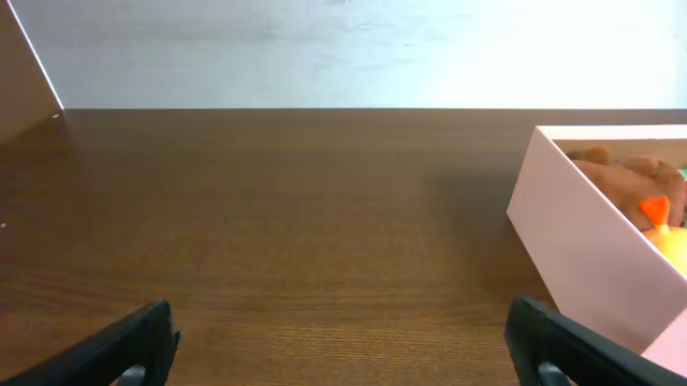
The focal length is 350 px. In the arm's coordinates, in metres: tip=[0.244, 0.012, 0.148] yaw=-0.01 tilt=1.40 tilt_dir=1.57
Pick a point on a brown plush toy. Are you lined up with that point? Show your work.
Brown plush toy: pixel (636, 178)
Going straight down, the gripper lands: below the image
Gap right in the image ≈ 0.233 m
Gap up in the image ≈ 0.176 m
Image right, in the arm's axes = (cos(yaw), sin(yaw)) = (cos(-0.01), sin(-0.01)) = (1.000, -0.010)
Image up, in the arm's axes = (-sin(yaw), cos(yaw)) = (0.010, 1.000)
Move = gap right × image right + gap up × image up = 0.233 × (1.000, -0.010) + 0.176 × (0.010, 1.000) = (0.235, 0.174) m
New position = tip + move = (0.244, 0.012) + (0.235, 0.174) = (0.479, 0.186) m
Distance to move = √(0.235² + 0.174²) = 0.292 m
Lined up (within 0.02 m)? 0.292 ≥ 0.02, so no
